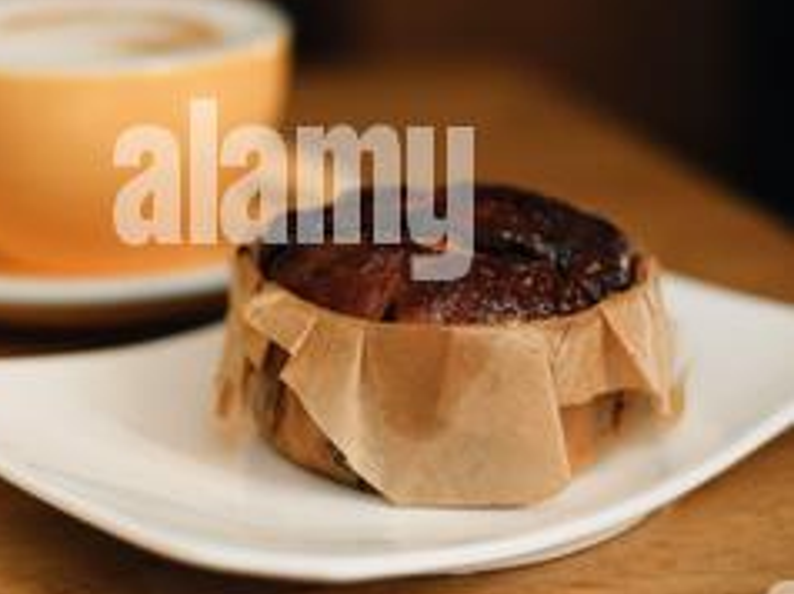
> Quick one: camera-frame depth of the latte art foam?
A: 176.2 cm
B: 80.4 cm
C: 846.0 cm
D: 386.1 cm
B
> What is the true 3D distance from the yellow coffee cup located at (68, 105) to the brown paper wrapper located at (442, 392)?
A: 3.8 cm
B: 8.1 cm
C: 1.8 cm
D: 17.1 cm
D
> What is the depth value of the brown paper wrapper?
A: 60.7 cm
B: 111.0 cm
A
